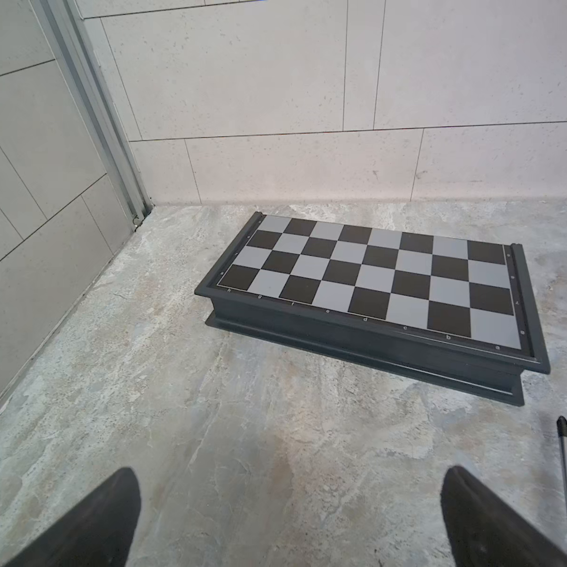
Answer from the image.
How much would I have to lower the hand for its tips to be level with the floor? 10.4 cm.
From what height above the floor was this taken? 20.4 cm.
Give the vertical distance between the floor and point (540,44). 13.8 cm.
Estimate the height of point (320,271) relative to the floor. 3.7 cm.
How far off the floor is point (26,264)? 3.0 cm.
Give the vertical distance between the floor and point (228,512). 0.0 cm.
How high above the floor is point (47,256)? 2.1 cm.
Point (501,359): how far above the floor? 3.4 cm.
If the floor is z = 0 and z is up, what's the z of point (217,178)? 2.1 cm.
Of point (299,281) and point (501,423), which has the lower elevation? Point (501,423).
